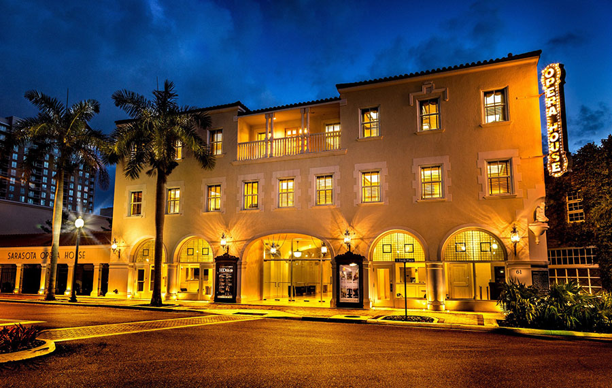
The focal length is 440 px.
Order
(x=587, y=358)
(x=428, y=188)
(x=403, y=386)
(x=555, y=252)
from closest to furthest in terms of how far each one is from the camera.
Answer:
(x=403, y=386) < (x=587, y=358) < (x=428, y=188) < (x=555, y=252)

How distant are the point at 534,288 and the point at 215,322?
1147 cm

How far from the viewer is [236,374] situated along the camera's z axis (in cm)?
777

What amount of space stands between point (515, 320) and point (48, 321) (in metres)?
15.6

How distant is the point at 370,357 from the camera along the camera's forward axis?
9.31 metres

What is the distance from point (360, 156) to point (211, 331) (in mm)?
11860

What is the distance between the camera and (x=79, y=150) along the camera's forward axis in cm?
2495

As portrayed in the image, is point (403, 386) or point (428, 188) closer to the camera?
point (403, 386)

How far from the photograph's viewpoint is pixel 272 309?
20.2 metres

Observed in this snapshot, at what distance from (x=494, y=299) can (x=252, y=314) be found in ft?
34.3

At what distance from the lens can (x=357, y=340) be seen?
457 inches

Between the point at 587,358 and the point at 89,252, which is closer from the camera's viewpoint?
the point at 587,358

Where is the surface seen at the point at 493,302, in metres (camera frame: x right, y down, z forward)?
(8.07, 4.67, 18.81)

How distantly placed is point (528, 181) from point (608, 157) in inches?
172

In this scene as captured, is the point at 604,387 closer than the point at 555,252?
Yes

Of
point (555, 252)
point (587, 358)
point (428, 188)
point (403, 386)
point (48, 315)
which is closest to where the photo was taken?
point (403, 386)

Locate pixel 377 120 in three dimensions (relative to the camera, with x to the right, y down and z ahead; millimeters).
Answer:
(3566, -3633, 21719)

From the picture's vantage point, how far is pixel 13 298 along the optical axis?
25125 millimetres

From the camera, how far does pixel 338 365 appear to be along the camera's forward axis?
27.9 feet

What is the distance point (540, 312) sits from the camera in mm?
13922

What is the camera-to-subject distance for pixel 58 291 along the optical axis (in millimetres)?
28250

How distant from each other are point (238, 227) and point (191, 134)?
5.45 m

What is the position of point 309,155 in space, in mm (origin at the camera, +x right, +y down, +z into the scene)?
(158, -1985, 22578)
